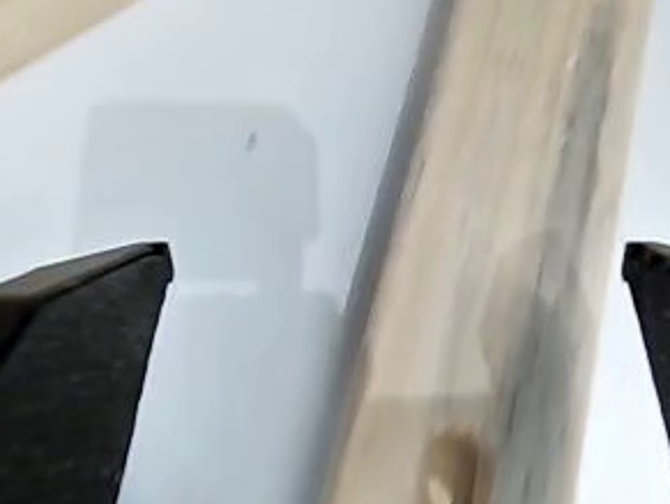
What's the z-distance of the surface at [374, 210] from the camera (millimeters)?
Somewhere near 148 millimeters.

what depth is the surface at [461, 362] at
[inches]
The camera is 4.6 inches from the surface at [461, 362].

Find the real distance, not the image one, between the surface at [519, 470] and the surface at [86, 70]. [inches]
I'd say 4.8 inches.

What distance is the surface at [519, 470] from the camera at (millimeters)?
It's 111 millimeters away.

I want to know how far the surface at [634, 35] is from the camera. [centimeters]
Approximately 14.1 centimeters.

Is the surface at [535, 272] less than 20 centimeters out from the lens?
yep

